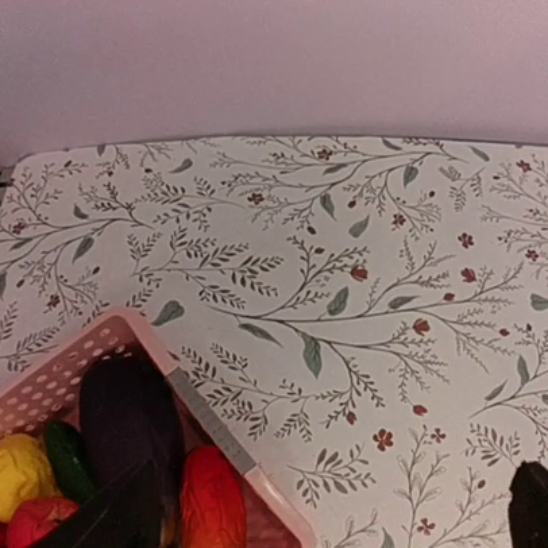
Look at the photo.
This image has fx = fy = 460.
How far should the hand move laterally to line up with the basket located at (280,540)? No need to be exact. left by 4 cm
Is the gripper going to be short of the basket located at (280,540) even after moving 8 cm in the direction it points? yes
From the wrist camera's point of view, how high or low is the basket located at (280,540) relative to the gripper's aim? No need to be exact. down by 22 cm
